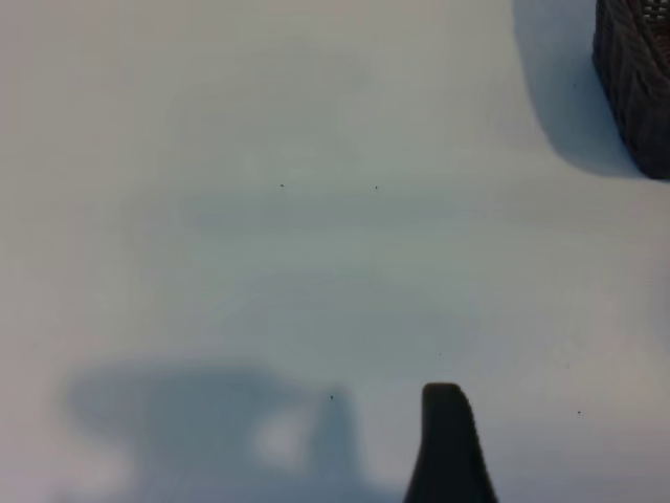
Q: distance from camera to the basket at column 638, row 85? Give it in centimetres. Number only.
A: 34.5
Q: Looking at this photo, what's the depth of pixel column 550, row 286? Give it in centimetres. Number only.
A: 33.0
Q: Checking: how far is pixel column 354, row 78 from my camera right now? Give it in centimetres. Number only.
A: 41.3
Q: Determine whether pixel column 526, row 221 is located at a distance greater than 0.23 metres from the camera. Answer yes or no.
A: yes
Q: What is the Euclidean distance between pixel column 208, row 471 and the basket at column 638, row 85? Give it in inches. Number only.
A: 13.4
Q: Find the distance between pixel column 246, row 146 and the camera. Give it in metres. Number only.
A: 0.379
